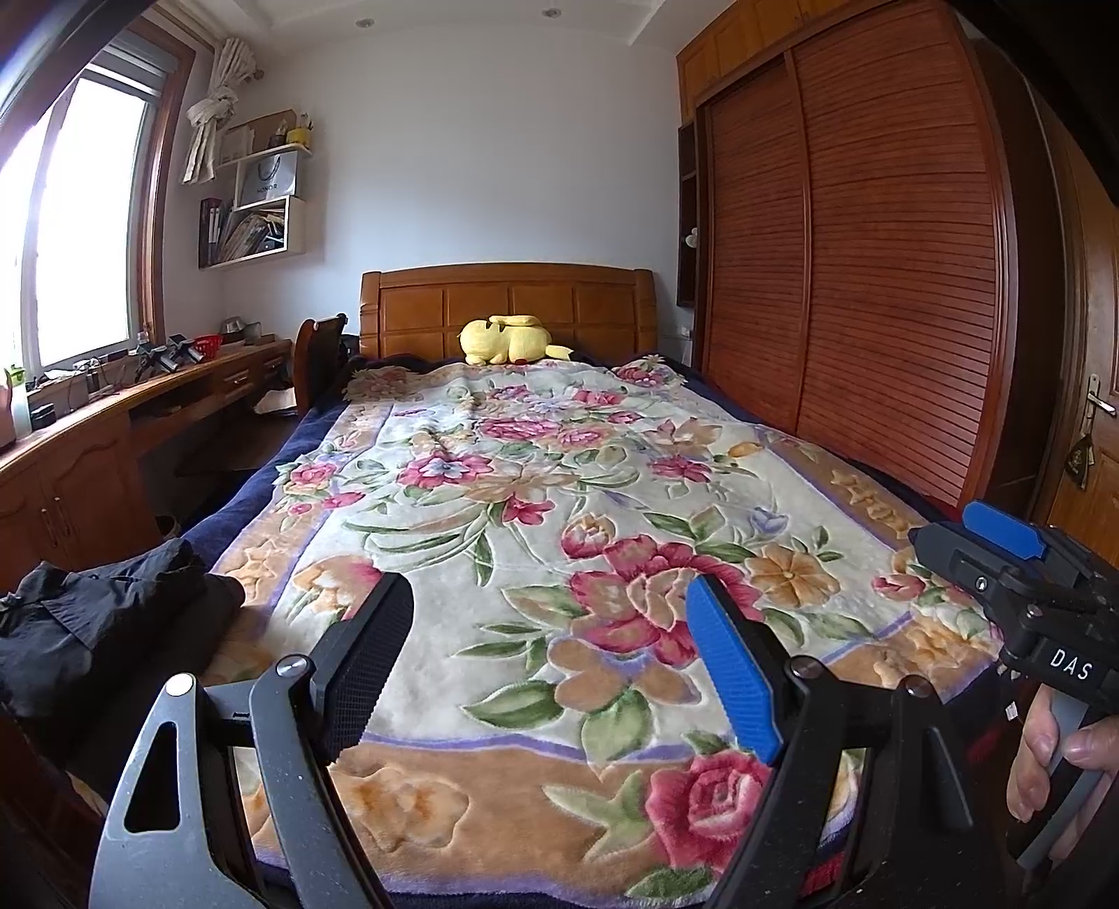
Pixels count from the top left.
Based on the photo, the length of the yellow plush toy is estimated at 1.2 ft.
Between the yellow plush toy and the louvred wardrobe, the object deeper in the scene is the yellow plush toy.
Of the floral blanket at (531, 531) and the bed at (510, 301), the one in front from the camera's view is the floral blanket.
